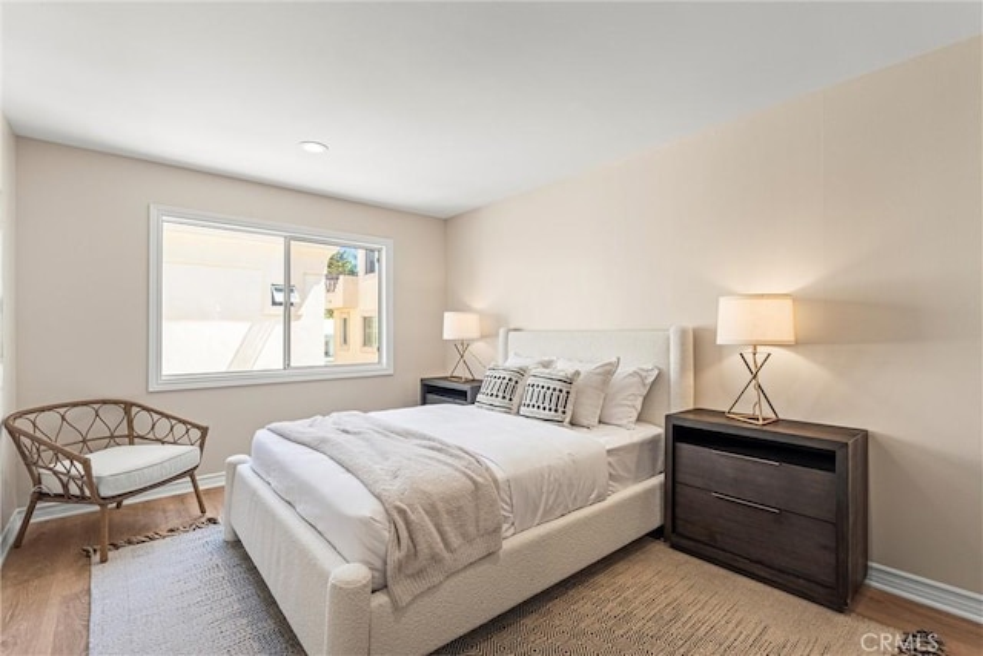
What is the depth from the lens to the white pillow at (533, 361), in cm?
353.5
